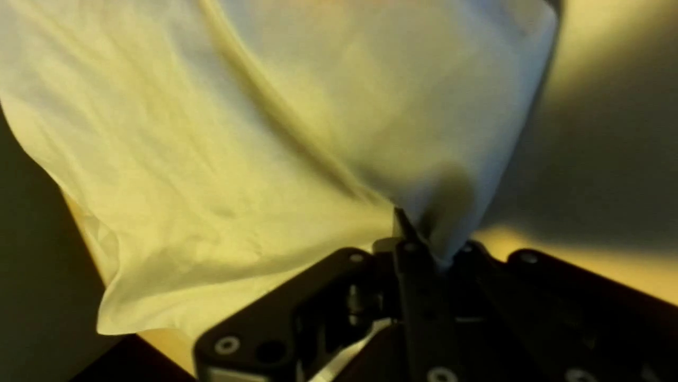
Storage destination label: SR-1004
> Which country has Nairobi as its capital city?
Nairobi is the capital city of Kenya.
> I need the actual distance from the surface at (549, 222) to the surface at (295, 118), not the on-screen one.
4.2 in
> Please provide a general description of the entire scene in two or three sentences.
A black mechanical gripper at the bottom of the view is positioned at the edge of a pale, creased piece of fabric. The fabric appears yellowish in the lower left and more bluish-grey towards the upper right. Parts of the background are dark, while others have a warm yellow tone.
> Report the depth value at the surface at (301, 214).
7.2 in
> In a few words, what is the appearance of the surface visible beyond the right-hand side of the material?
A yellowish surface with grey shadow.
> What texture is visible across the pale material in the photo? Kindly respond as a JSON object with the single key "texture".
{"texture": "wrinkled"}
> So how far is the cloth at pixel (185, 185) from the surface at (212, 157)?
1.2 in
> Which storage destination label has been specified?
The specified storage destination label is SR-1004.
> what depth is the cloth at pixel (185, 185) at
8.5 in
